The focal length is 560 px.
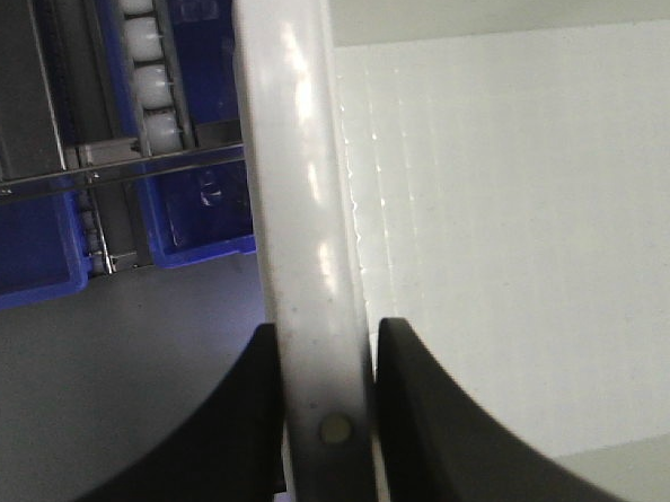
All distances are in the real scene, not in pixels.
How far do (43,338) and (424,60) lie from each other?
955mm

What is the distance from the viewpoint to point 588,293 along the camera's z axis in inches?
13.29

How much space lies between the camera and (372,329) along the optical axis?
11.33 inches

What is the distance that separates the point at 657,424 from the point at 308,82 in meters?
0.35

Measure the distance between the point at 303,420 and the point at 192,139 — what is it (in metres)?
0.35

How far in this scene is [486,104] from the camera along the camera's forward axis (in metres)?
0.32

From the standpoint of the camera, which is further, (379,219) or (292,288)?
(379,219)

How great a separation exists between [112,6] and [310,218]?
374 millimetres

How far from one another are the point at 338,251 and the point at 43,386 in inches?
44.41

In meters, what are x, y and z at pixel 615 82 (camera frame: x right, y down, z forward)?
(0.169, -0.102, 0.335)

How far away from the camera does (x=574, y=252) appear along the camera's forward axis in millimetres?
335

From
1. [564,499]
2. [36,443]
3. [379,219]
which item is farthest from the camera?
[36,443]

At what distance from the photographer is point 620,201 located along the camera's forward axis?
340mm

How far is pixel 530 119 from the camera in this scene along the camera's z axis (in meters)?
0.33

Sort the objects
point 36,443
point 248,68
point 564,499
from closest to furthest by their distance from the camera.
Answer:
point 564,499 < point 248,68 < point 36,443

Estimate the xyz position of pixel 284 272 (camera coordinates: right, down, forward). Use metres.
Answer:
(-0.009, 0.004, 0.099)

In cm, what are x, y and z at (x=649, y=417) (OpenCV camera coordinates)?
(19.0, 10.1, 34.6)

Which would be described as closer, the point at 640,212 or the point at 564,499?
the point at 564,499

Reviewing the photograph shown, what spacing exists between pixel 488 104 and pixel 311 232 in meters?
0.26

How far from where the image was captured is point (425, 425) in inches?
3.21

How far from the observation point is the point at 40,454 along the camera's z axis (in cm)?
108.2

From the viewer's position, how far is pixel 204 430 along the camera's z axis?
79 mm
